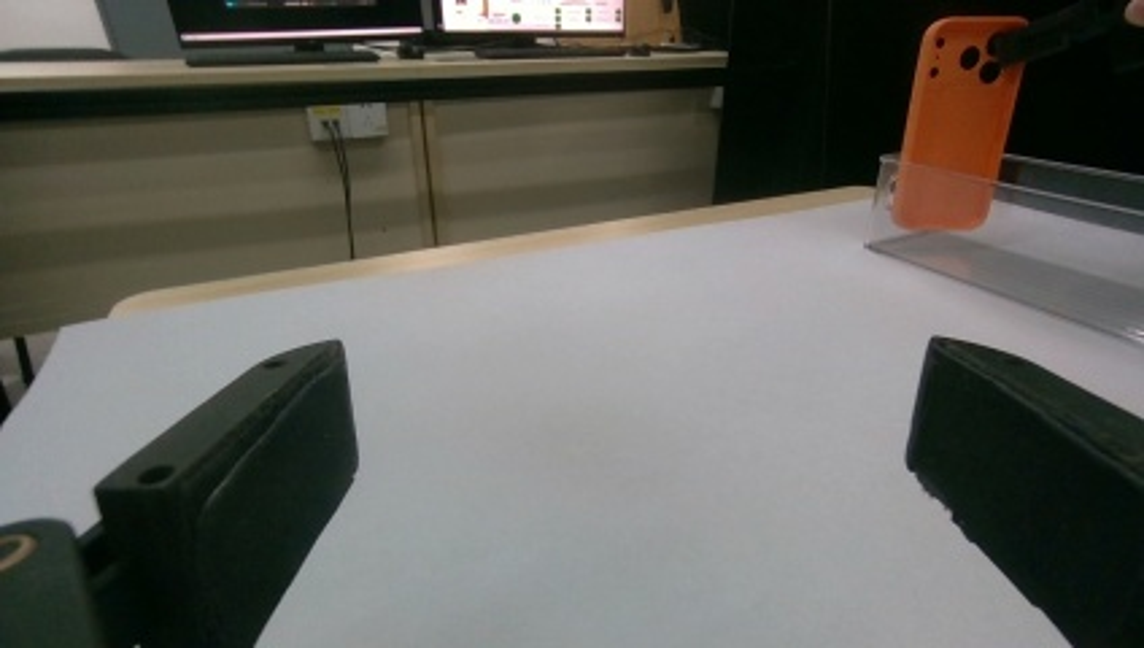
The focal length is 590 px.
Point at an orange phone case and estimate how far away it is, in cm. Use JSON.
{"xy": [964, 101], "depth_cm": 43.6}
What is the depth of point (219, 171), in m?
1.262
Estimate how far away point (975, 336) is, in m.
0.350
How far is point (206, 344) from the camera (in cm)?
34.0
